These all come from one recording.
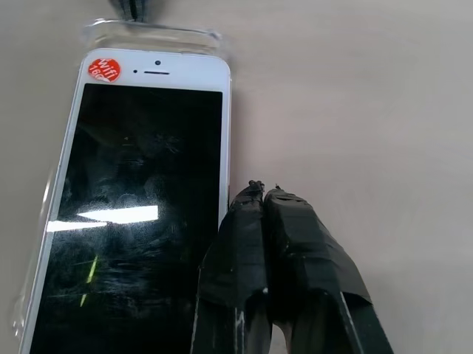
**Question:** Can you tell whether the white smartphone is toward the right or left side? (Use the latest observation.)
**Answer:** Left.

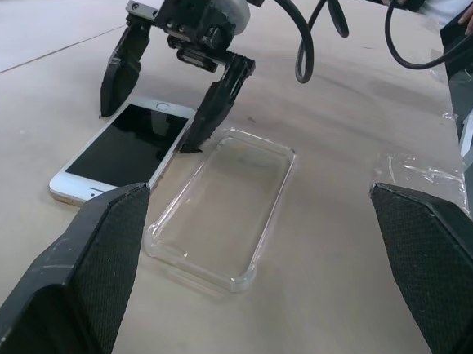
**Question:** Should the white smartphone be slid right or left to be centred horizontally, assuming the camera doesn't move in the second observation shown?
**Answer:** Right.

